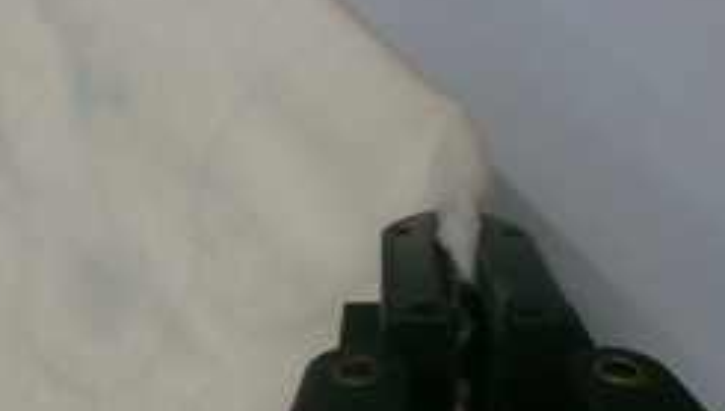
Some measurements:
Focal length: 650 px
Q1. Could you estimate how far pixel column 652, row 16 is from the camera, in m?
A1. Looks like 0.218 m.

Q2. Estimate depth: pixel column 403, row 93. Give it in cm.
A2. I'd say 16.0 cm.

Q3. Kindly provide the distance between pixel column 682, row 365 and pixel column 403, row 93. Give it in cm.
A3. approx 10.0 cm

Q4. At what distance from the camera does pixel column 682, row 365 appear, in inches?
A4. It's about 6.3 in away.

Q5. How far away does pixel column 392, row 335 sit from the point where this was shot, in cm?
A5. About 7.5 cm from the camera.

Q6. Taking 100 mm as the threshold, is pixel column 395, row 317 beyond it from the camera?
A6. no

